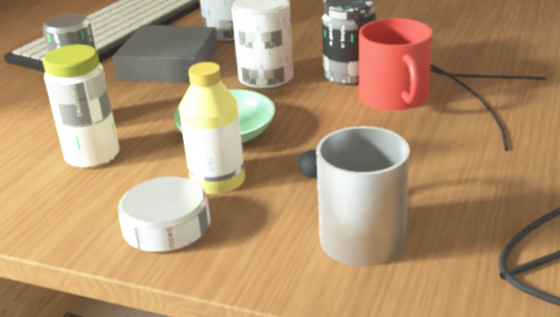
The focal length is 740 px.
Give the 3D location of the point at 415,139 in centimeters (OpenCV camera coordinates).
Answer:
(15.8, -2.2, 84.7)

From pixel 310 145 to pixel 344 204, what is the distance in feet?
0.740

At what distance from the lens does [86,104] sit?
0.791 meters

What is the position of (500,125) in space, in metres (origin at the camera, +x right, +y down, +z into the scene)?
(0.260, -0.039, 0.856)

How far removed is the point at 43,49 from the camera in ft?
3.600

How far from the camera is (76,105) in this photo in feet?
2.587

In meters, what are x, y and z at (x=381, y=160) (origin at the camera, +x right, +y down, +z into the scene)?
(0.095, 0.002, 0.688)

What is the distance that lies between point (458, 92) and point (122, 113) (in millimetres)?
431

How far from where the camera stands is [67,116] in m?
0.796

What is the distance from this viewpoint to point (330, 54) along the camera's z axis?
959mm

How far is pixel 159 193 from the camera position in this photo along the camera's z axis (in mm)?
721

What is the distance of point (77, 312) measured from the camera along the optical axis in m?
1.688

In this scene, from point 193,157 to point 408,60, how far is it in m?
0.282

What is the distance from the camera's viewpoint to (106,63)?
1080 millimetres

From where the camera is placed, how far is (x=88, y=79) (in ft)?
2.563

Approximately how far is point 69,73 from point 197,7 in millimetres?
513

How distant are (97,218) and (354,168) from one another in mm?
266
